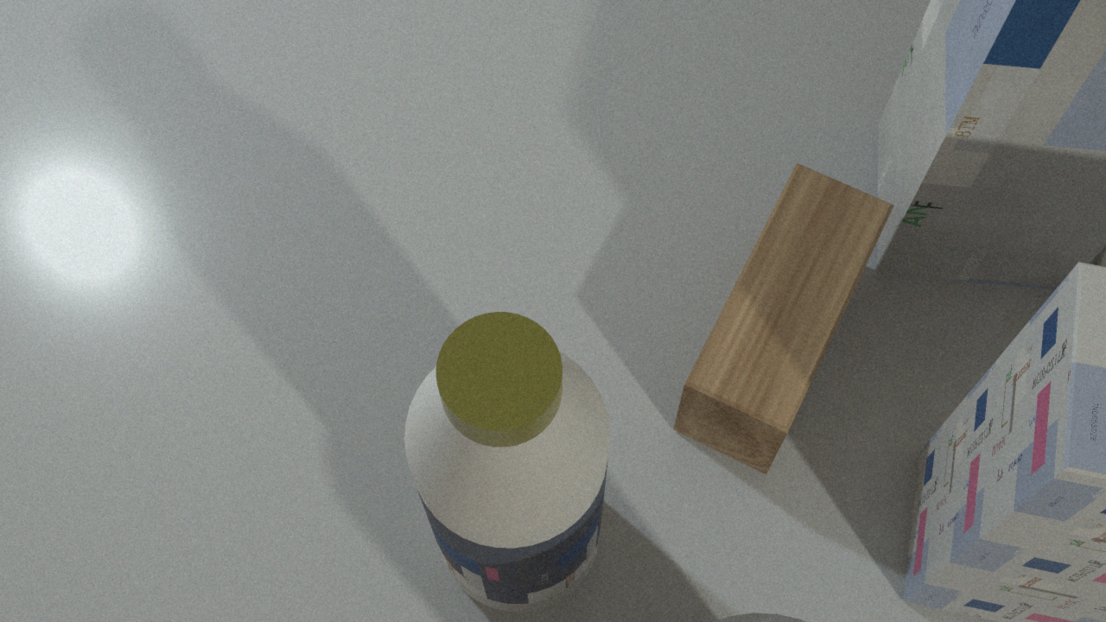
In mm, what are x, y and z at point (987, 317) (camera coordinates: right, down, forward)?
(160, 2, 496)

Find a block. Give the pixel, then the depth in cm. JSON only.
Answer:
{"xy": [780, 318], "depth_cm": 44.2}

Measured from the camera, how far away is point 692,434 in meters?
0.47

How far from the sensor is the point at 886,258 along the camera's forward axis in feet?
1.61

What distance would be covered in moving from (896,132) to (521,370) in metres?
0.23

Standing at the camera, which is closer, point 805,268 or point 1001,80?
point 1001,80

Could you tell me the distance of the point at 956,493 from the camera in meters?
0.41

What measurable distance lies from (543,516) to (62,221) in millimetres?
262

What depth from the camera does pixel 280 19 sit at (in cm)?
54.9

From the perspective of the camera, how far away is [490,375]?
0.32 metres

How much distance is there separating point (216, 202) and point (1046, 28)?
307mm

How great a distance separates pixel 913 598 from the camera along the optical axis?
44.8cm

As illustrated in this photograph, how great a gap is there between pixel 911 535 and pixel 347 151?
0.25 m

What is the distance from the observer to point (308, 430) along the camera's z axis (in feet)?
1.58

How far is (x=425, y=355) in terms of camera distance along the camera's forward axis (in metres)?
0.49

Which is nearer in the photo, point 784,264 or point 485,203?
point 784,264

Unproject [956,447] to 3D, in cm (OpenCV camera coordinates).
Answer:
(12.6, 4.3, 42.2)

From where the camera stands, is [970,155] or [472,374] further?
[970,155]
